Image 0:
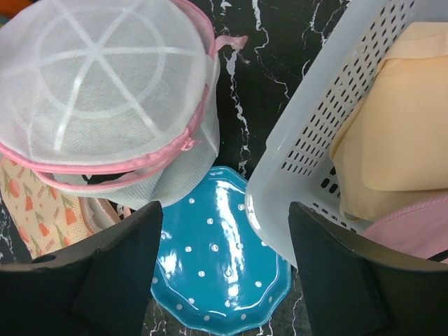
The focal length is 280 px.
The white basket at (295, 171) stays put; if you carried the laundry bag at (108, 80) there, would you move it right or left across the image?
right

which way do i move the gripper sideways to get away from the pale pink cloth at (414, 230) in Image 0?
left

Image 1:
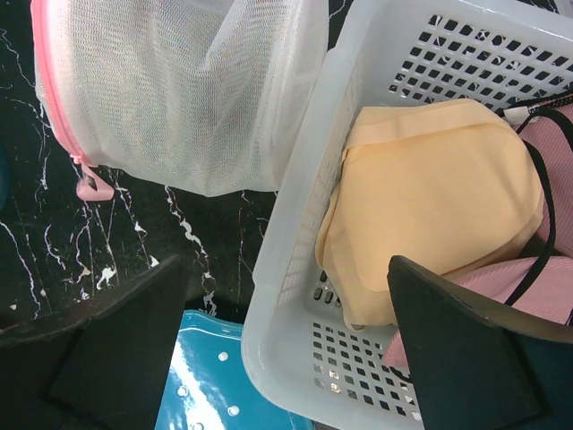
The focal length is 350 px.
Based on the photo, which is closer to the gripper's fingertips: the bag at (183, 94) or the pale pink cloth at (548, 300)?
the bag

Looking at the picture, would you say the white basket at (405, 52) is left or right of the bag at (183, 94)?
right

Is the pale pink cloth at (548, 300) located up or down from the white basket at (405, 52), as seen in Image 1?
down

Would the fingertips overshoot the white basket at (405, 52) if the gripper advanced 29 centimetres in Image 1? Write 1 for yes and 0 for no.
1

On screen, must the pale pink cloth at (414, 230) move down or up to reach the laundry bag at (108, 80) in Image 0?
up

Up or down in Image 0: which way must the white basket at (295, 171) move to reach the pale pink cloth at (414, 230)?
down

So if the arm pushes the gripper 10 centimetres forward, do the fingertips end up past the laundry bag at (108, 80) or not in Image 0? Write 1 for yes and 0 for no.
1

